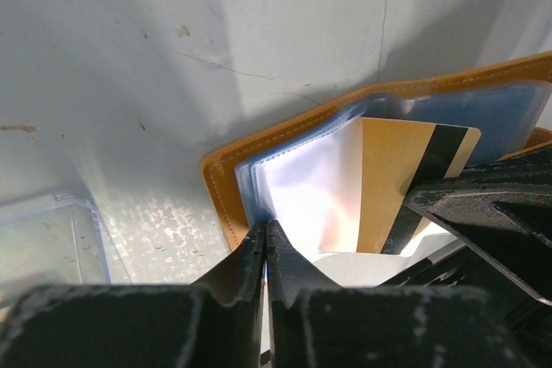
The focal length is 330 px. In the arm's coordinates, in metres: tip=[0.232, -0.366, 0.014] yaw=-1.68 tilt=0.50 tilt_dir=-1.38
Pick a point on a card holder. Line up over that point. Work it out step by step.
Card holder: pixel (538, 67)
Going straight down, the gripper lands at: (257, 217)
Offset right in the picture ≈ 0.122 m
Offset up in the picture ≈ 0.058 m
Picture right, in the arm's axes = (cos(yaw), sin(yaw)) = (cos(-1.68), sin(-1.68)) = (-0.109, -0.994)
Picture up, in the arm's axes = (-sin(yaw), cos(yaw)) = (0.994, -0.109)
Move = offset right · picture right + offset up · picture up = 0.122 · (-0.109, -0.994) + 0.058 · (0.994, -0.109) = (0.044, -0.128) m
Target = tip + move = (0.232, -0.366) + (0.044, -0.128) = (0.276, -0.494) m
Length of the move = √(0.044² + (-0.128)²) = 0.135 m
Lined up before the move (within 0.02 m)? 0.135 ≥ 0.02, so no
